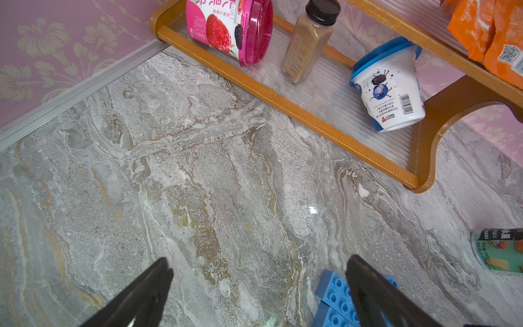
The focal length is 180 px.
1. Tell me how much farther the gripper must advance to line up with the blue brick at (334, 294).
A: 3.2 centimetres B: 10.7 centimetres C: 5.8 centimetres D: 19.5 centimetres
C
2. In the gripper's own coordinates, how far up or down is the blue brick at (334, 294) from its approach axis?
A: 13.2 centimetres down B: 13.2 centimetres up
A
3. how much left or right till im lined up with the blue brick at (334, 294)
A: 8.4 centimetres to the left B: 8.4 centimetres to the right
B
